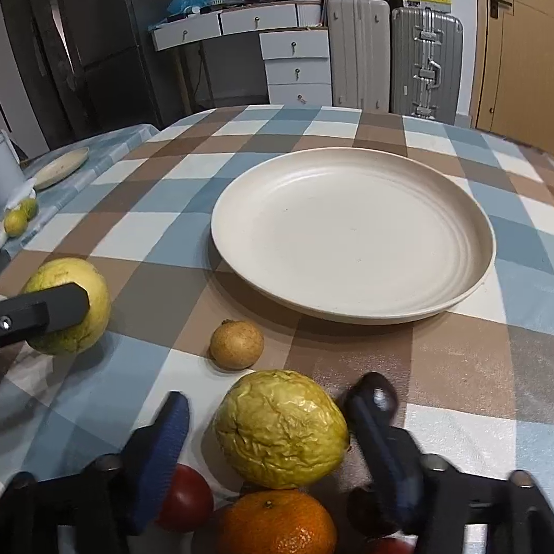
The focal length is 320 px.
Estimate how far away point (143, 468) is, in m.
0.072
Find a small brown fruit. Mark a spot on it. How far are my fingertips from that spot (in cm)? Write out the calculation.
Where the fingertips would meet: pixel (273, 410), depth ≈ 12.9 cm
Small brown fruit: pixel (236, 345), depth ≈ 16.1 cm
Ahead = object depth - fingertip depth = 16.1 - 12.9 = 3.2 cm
Right of the fingertips ≈ -1.8 cm
Down from the fingertips ≈ -2.4 cm
Straight-line distance = √(ahead² + right² + down²) = √(3.2² + (-1.8)² + (-2.4)²) = 4.4 cm
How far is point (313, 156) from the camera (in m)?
0.277
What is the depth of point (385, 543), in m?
0.095
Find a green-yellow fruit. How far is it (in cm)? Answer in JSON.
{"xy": [280, 429], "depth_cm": 10.7}
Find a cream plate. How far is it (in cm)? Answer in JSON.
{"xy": [343, 234], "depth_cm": 23.0}
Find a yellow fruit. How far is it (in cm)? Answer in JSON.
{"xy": [15, 220], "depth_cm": 51.7}
